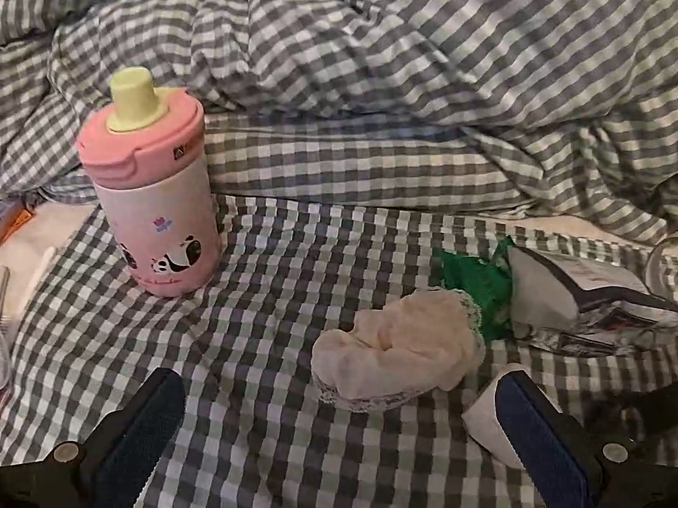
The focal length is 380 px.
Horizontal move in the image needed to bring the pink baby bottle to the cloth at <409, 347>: right.
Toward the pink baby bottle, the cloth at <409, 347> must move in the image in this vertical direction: up.
